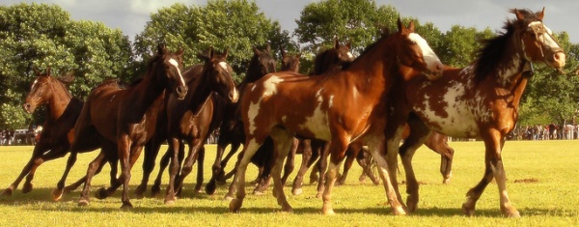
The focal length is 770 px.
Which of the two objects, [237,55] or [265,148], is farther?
[237,55]

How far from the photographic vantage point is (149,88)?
1386 cm

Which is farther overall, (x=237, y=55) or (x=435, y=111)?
(x=237, y=55)

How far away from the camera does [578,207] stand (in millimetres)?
11922

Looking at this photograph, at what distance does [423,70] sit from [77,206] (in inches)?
257

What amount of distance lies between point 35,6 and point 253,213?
191 feet

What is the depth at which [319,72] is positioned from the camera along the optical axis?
1562 cm

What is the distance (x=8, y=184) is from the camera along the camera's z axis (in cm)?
1947

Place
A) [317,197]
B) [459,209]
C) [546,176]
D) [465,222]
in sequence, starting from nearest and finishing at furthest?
[465,222] → [459,209] → [317,197] → [546,176]

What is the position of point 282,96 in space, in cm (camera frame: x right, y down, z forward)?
(-11, -27, 1192)

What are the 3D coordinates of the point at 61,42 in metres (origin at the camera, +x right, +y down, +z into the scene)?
(-19.24, -6.02, 65.00)

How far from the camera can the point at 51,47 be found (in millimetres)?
61719

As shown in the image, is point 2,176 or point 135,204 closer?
point 135,204

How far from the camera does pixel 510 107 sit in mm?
10531

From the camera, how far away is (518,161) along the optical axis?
2862cm

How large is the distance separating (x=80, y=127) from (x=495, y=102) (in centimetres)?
878

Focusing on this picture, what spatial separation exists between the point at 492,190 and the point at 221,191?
5868 mm

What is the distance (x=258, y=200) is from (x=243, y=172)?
2.16 m

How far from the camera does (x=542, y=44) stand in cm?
1034

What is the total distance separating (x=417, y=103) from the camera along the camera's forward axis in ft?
37.8

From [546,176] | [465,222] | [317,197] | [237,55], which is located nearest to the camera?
[465,222]

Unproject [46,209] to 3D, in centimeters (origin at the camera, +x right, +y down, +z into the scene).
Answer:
(-408, 161, 1295)

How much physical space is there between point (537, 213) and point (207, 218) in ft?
15.5
